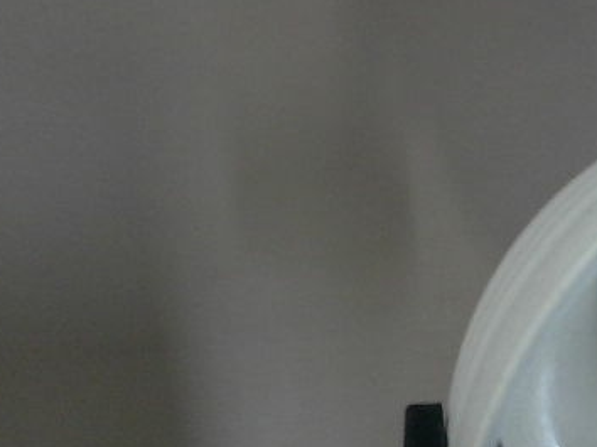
| direct distance the surface at (147, 147)–the surface at (365, 39) | 3in |
| farther from viewpoint the surface at (348, 267) vs the surface at (552, 446) | the surface at (348, 267) |
| the surface at (216, 188) z-depth | 9in |
| depth reading for the surface at (511, 235) | 10in |
